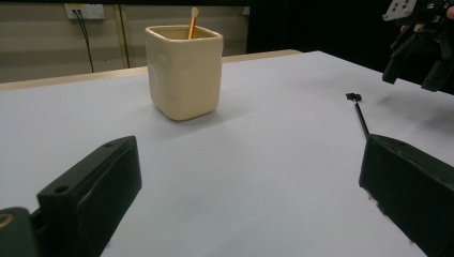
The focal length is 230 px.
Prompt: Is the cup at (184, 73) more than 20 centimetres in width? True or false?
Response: False.

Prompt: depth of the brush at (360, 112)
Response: 38.3 centimetres.

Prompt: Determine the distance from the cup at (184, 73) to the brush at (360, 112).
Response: 29.3 centimetres.

